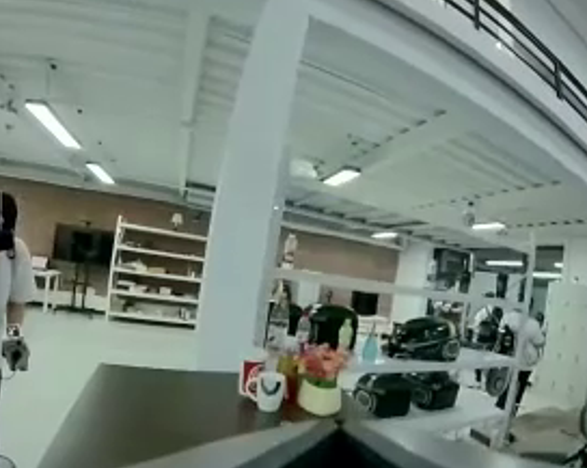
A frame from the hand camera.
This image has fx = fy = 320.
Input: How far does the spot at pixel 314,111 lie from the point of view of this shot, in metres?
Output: The spot at pixel 314,111 sits about 2.679 m away.
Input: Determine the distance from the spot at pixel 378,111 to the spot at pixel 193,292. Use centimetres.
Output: Approximately 429.7 cm.
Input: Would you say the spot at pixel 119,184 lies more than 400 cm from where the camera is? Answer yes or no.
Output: yes
